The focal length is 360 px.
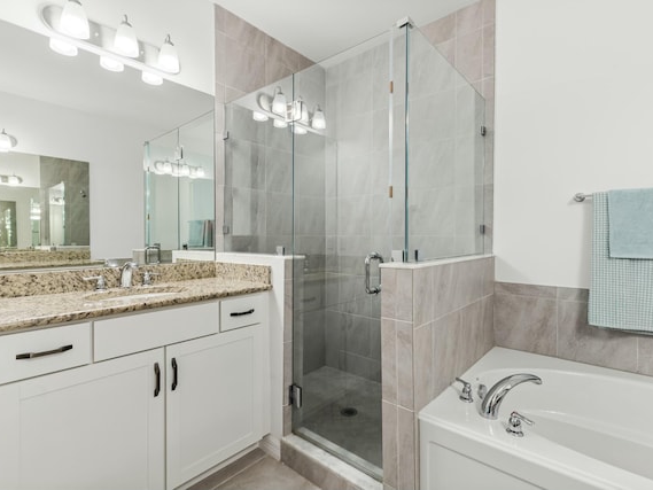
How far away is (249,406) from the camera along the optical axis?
1.89 m

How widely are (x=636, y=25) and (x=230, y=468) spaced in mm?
2967

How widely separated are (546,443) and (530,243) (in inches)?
46.6

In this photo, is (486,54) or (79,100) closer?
(79,100)

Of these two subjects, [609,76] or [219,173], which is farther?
[219,173]

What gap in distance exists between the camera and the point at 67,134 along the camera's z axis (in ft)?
5.89

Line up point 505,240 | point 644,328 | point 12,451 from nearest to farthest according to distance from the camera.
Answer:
point 12,451 < point 644,328 < point 505,240

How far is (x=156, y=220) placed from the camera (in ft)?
7.06

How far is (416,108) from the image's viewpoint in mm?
1613

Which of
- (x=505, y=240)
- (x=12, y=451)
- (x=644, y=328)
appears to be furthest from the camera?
(x=505, y=240)

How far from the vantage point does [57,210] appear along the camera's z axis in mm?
1774

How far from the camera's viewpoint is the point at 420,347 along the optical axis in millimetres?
1423

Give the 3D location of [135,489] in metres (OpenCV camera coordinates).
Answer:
(-0.76, 0.97, 1.48)

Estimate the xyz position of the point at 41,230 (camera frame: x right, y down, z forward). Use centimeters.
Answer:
(-132, -7, 174)

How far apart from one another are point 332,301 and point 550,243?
1267 millimetres

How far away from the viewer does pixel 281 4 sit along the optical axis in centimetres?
236

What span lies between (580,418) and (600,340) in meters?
0.42

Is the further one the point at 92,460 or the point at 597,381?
the point at 597,381

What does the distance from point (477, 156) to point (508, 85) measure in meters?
0.45

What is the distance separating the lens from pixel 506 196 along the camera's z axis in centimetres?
215

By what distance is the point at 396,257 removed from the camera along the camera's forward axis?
156 cm

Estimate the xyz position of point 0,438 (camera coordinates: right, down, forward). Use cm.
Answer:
(-102, 61, 117)

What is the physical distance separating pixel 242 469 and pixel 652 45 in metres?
2.88
